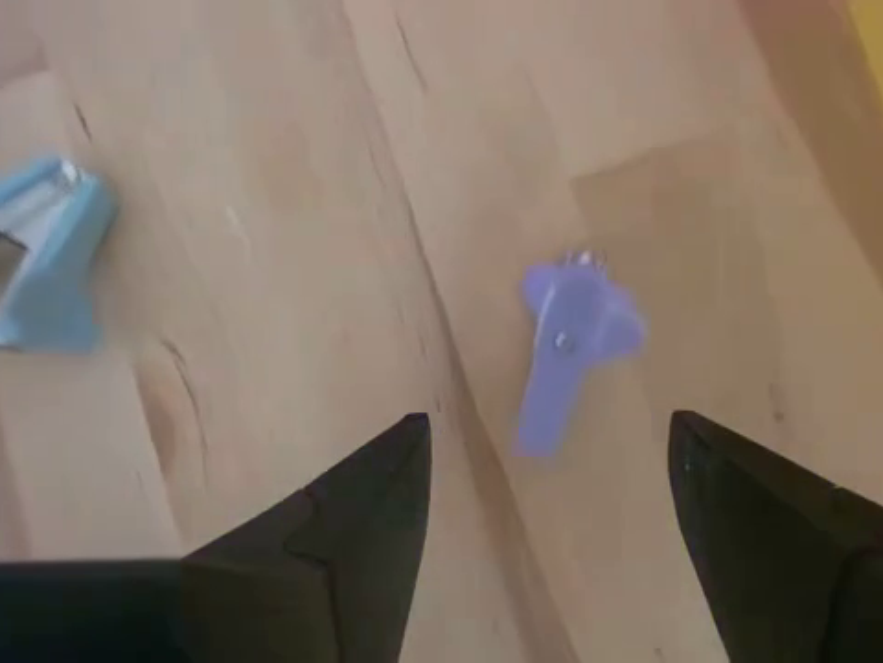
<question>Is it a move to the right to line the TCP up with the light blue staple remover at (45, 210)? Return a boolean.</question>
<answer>False</answer>
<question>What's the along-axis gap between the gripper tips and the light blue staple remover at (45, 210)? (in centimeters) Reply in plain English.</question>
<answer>Counting only the direction the gripper points, the light blue staple remover at (45, 210) is ahead of the jaw tips by 6.8 centimeters.</answer>
